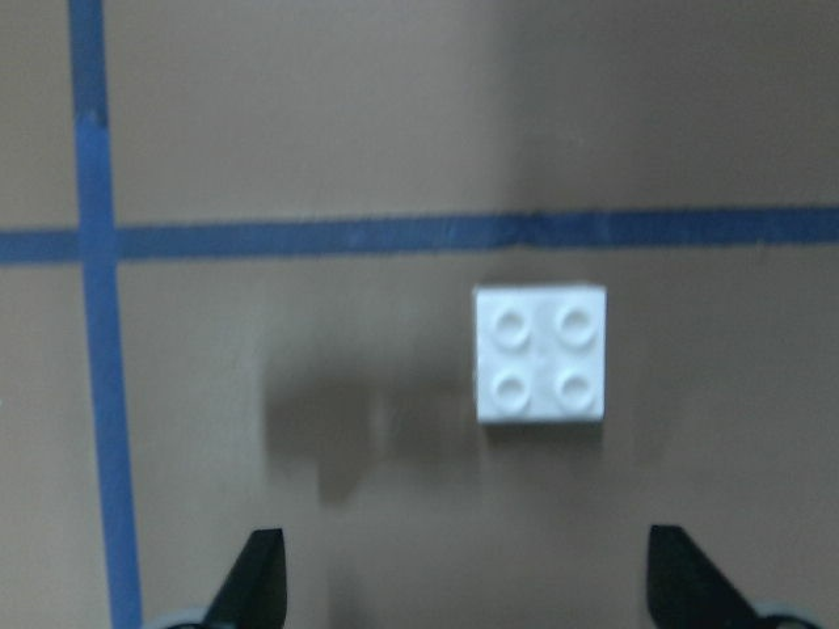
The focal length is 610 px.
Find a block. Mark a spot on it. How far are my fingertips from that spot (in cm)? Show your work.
Where the fingertips would meet: pixel (470, 534), depth ≈ 16.0 cm
Block: pixel (540, 334), depth ≈ 15.3 cm
Forward = object depth - fingertip depth = 15.3 - 16.0 = -0.7 cm
Right of the fingertips ≈ 1.7 cm
Down from the fingertips ≈ -5.3 cm
Distance = √(forward² + right² + down²) = √((-0.7)² + 1.7² + (-5.3)²) = 5.6 cm
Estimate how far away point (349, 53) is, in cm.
16.6
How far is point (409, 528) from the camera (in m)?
0.180
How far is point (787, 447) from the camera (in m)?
0.174
